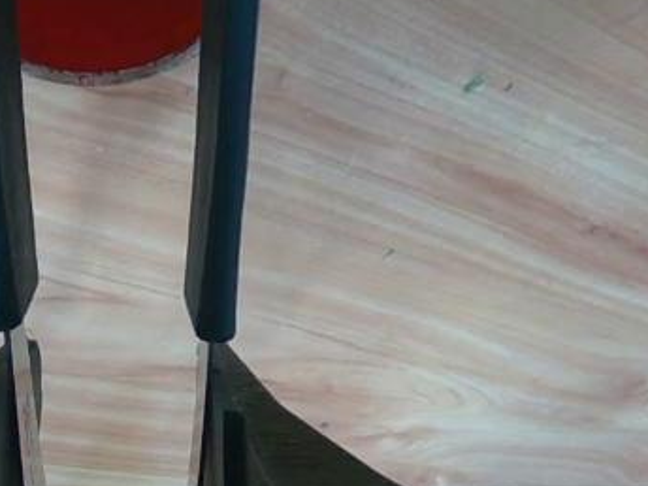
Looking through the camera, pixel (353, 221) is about 0.221 m away.
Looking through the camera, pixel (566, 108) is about 0.213 m away.
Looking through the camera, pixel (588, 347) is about 0.291 m away.
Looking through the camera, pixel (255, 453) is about 0.090 m away.
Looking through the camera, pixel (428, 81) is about 0.196 m away.
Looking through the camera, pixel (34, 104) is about 0.168 m away.
